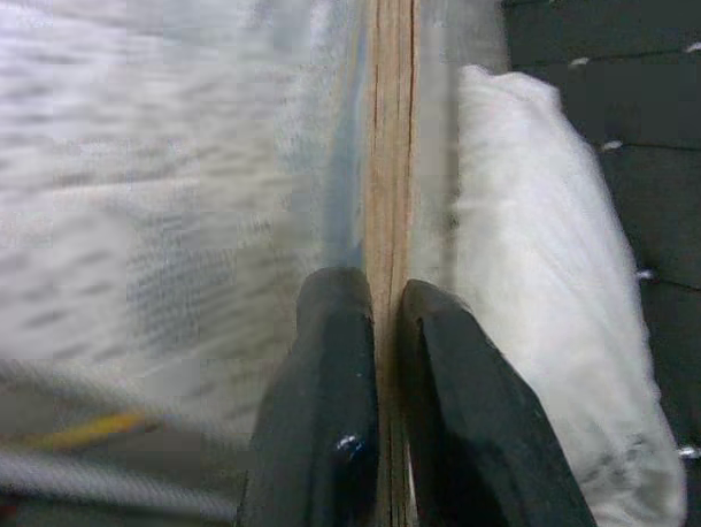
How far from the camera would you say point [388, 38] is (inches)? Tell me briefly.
Relative to the camera, point [388, 38] sits at a depth of 3.9 inches.
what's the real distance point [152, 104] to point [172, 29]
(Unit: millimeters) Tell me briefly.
The direct distance between point [152, 104] and point [172, 29] works out to 78 millimeters.
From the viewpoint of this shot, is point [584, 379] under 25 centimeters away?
No
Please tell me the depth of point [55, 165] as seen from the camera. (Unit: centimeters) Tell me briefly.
Point [55, 165] is at a depth of 23.4 centimeters.
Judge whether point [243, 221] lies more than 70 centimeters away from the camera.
No
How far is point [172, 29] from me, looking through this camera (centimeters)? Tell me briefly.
Point [172, 29] is at a depth of 33.7 centimeters.
